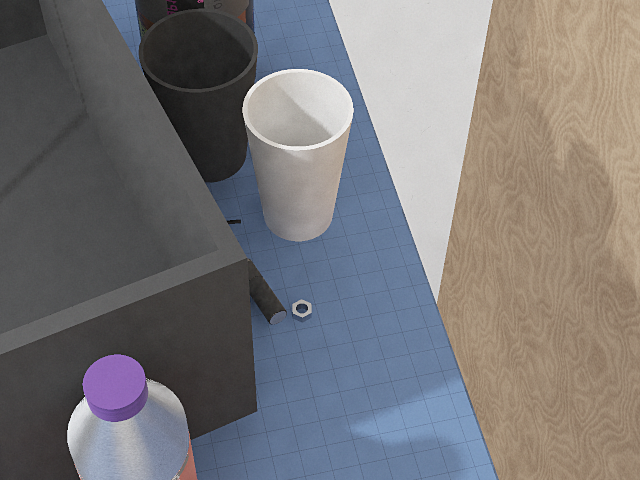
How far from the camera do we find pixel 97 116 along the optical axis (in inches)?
31.77

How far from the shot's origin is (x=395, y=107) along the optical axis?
1935 millimetres

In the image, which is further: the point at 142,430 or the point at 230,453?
the point at 230,453

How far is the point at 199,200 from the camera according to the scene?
59.0 cm

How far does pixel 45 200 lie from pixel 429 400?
315 millimetres

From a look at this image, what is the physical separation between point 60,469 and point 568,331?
2.010 ft

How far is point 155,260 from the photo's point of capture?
2.525 ft

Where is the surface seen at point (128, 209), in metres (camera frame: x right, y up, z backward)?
(-0.139, 0.022, -0.796)

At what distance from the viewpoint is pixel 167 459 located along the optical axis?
556 mm

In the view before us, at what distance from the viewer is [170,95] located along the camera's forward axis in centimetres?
73.0

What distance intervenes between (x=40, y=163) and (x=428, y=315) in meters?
0.312

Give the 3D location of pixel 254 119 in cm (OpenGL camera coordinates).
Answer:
(-4.4, 8.0, -73.3)

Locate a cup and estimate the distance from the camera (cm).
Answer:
(291, 170), 70.9 cm

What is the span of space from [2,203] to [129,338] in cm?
27.2

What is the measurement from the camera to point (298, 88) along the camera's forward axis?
0.740m

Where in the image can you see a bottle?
(129, 426)

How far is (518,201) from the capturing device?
3.876 feet

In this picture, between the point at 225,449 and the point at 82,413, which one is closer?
the point at 82,413

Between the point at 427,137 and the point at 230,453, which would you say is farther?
the point at 427,137
